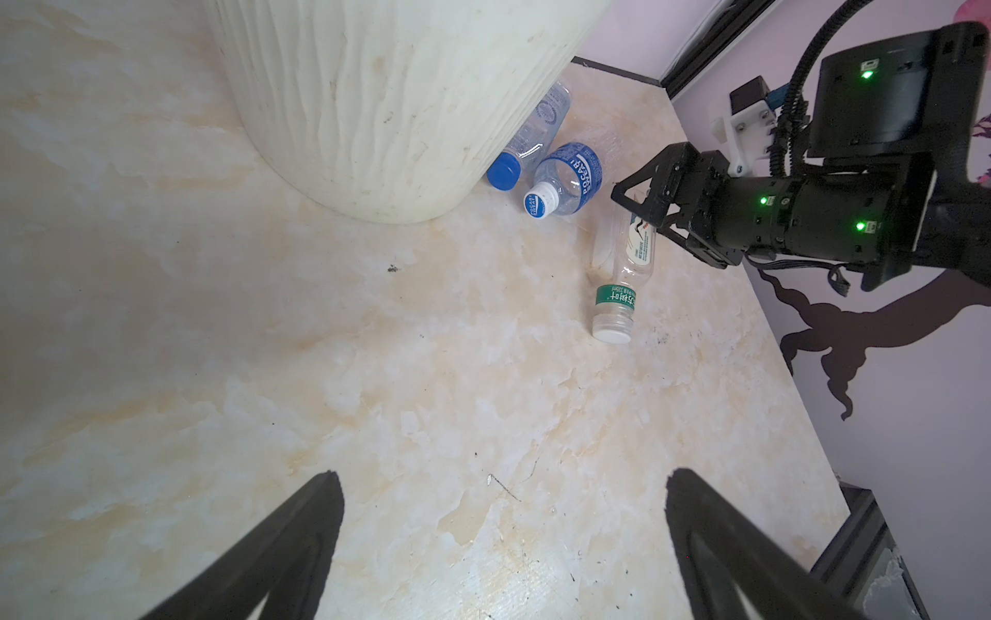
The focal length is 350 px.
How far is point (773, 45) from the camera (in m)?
0.563
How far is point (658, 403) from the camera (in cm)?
38.8
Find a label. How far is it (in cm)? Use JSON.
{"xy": [614, 293], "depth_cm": 36.4}
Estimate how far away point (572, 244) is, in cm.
40.5
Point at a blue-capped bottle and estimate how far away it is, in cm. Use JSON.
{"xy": [524, 151], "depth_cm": 35.3}
